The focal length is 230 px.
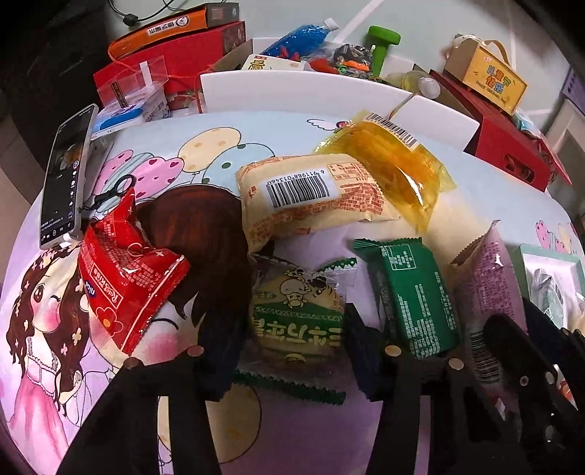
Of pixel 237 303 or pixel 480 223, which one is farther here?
pixel 480 223

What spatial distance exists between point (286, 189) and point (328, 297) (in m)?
0.060

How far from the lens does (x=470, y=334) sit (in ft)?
0.296

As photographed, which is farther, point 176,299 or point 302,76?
point 302,76

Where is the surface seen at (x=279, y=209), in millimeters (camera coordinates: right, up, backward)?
(-6, 21, -111)

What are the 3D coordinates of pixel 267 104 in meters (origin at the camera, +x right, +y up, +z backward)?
(-0.031, 0.189, -0.244)

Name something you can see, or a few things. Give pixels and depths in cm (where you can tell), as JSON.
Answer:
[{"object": "round green-and-yellow snack pack", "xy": [296, 318], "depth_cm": 10.4}, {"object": "phone", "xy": [66, 175]}, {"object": "barcode", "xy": [311, 194], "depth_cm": 11.6}, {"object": "yellow pack", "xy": [395, 164], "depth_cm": 14.0}, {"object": "red pack", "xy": [124, 270], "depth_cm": 9.1}, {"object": "green bar", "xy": [413, 292], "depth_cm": 10.8}]

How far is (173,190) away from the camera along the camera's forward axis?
0.159 m

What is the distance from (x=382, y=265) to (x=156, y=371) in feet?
0.396

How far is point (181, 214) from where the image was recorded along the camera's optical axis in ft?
0.487

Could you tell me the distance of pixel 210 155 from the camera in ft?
0.581

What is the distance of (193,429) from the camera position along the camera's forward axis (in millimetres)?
42

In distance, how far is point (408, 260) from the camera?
0.118 m

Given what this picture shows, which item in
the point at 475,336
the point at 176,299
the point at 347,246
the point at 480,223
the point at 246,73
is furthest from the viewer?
the point at 246,73

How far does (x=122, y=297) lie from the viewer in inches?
3.59

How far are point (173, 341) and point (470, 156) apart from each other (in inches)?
15.22

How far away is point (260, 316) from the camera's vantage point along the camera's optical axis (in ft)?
0.342

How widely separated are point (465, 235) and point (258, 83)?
28.2 cm
